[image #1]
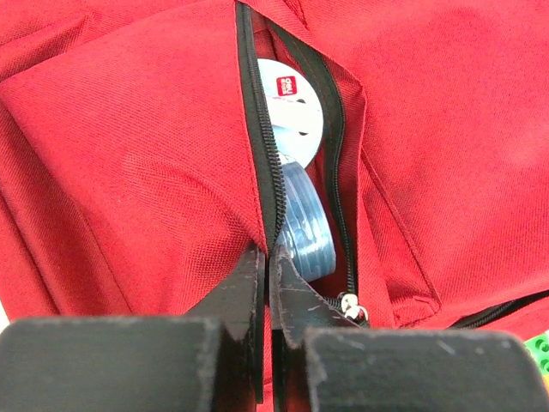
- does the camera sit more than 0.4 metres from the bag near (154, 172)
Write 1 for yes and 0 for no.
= 0
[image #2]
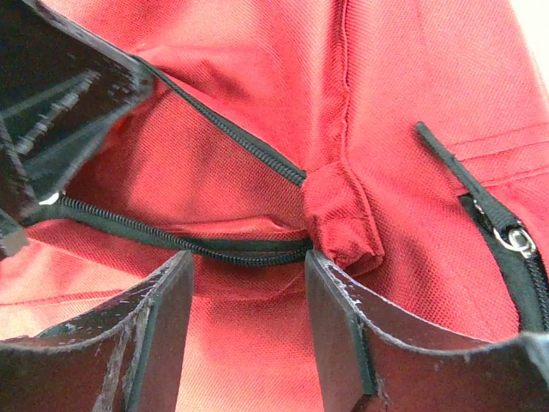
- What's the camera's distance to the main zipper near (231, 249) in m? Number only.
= 0.161
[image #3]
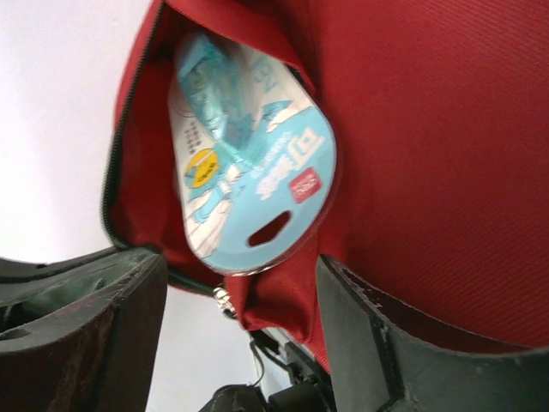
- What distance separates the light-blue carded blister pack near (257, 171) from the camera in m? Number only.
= 0.165
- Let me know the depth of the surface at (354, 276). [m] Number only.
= 0.117
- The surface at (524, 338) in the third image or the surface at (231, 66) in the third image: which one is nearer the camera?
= surface at (524, 338) in the third image
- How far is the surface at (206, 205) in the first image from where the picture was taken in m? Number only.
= 0.160
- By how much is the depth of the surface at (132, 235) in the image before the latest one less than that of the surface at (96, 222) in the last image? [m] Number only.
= 0.434
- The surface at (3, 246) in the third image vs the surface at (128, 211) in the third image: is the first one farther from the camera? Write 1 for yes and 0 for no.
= 1
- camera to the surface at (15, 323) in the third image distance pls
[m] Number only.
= 0.197
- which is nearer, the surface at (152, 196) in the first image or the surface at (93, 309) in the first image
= surface at (152, 196) in the first image
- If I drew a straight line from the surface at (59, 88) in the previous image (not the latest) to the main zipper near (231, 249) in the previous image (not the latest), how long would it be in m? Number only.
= 0.089
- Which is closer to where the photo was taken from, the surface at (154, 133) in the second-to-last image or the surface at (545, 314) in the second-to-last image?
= surface at (545, 314) in the second-to-last image
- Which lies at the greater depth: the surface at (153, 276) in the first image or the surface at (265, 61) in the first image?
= surface at (265, 61) in the first image
